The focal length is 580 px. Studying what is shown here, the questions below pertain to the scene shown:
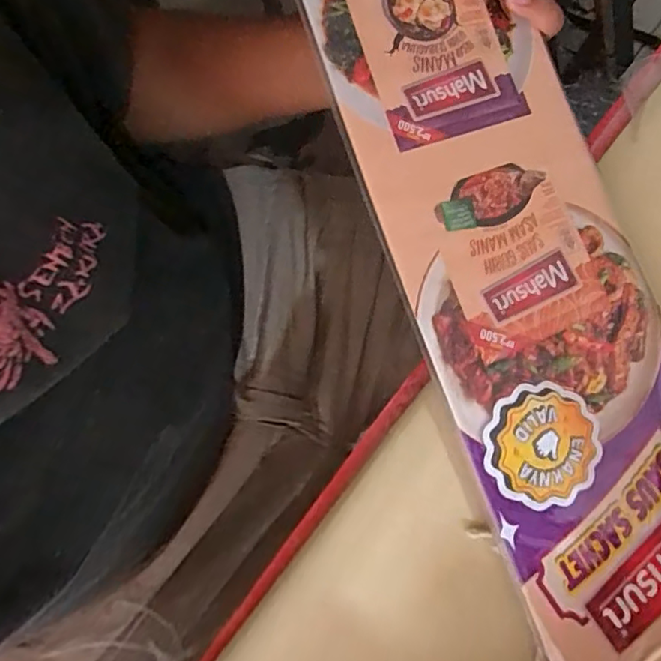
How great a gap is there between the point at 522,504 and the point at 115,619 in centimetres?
30.9

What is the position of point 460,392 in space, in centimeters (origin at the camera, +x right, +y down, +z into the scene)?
(6.1, 2.5, 27.0)

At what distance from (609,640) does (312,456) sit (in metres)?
0.27

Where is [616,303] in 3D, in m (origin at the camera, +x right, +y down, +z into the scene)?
(0.146, -0.013, 0.276)

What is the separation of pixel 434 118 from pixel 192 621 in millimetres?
371

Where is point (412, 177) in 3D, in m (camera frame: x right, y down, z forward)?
(0.040, -0.075, 0.270)

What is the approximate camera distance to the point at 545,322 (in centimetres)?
27.4

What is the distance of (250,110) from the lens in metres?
0.40

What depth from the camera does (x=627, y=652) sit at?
0.856 ft

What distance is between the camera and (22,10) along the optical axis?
368mm

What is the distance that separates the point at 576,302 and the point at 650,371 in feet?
0.16

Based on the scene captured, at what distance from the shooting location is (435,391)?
0.30 metres

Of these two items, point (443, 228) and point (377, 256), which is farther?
point (377, 256)

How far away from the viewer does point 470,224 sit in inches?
10.78

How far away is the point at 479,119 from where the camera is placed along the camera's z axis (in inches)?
10.79

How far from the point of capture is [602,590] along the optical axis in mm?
264

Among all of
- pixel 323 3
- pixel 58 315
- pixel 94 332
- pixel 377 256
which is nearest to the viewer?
pixel 323 3

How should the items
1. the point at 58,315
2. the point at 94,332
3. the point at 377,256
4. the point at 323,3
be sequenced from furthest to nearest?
the point at 377,256
the point at 94,332
the point at 58,315
the point at 323,3

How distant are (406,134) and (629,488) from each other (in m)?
0.20

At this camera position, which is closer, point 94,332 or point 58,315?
point 58,315

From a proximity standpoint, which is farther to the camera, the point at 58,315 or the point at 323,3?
the point at 58,315

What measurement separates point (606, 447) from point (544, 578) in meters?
0.06

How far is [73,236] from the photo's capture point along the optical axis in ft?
0.97
